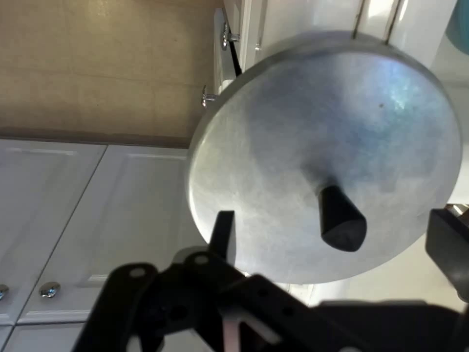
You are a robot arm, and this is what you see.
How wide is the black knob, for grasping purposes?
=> 0.8 inches
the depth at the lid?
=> 6.7 inches
